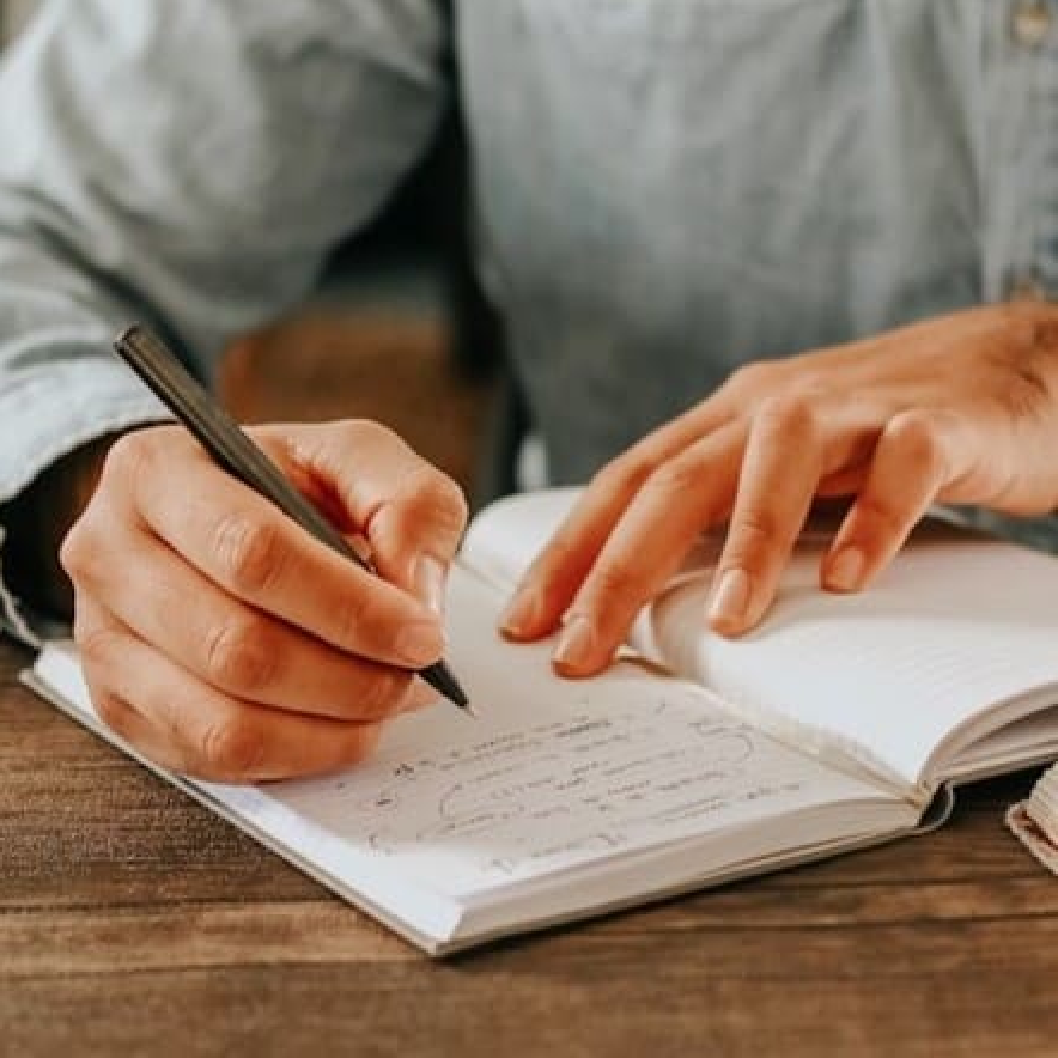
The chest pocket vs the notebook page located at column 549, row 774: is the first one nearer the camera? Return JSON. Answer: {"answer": false}
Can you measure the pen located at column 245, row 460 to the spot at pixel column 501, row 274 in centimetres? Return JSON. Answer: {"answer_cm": 43.5}
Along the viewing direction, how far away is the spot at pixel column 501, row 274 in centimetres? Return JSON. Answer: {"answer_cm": 132.0}
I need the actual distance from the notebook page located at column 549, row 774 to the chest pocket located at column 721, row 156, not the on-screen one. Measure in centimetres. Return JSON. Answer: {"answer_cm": 40.5}
